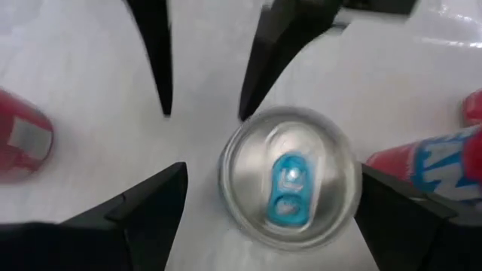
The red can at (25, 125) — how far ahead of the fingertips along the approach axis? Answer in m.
approx. 0.057 m
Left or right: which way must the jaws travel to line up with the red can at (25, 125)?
left
